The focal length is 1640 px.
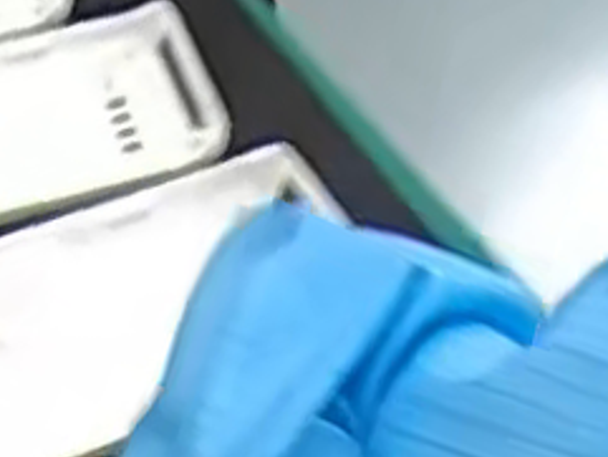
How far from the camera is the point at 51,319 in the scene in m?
0.482

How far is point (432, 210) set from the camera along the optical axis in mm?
537

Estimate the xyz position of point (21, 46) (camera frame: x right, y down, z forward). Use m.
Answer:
(-0.102, -0.066, 0.598)

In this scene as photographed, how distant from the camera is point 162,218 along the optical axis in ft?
1.661

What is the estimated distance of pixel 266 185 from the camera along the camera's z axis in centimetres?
51.8

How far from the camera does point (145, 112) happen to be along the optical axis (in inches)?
22.53

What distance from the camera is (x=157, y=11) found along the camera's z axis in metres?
0.596

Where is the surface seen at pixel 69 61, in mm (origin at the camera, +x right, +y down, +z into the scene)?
(-83, -59, 588)

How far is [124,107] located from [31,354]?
133 millimetres

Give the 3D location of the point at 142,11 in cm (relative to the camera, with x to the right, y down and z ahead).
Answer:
(-5.8, -7.8, 59.4)

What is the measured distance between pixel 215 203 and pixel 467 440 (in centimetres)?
26.2

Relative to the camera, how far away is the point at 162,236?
1.637ft

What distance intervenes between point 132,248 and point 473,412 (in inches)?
10.17

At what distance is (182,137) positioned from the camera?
0.554m

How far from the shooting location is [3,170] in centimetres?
55.6
